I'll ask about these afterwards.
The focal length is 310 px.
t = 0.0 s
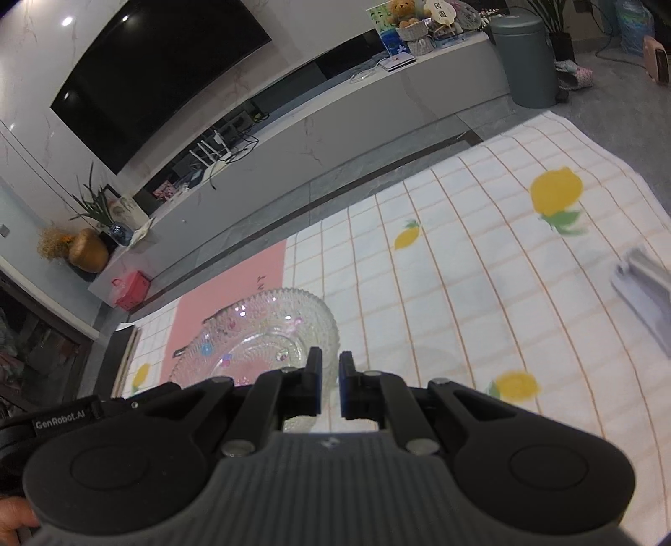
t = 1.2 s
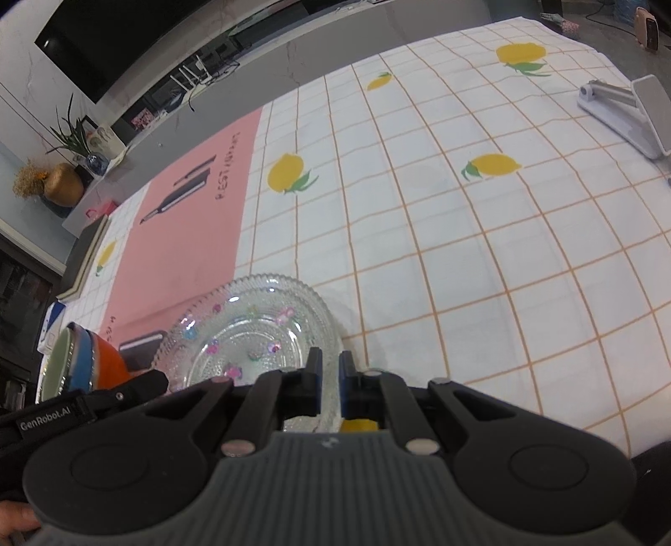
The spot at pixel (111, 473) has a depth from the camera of 4 centimetres.
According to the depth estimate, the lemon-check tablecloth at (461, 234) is 21 centimetres from the camera.
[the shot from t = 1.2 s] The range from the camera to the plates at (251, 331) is 20 centimetres.
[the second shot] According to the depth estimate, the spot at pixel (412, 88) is 32 centimetres from the camera.
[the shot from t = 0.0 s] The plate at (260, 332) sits 19 centimetres from the camera.
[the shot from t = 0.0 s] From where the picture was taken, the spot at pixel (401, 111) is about 125 centimetres away.
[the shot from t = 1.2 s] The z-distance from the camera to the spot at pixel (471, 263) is 20 centimetres.
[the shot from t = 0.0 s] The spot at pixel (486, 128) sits 107 centimetres from the camera.
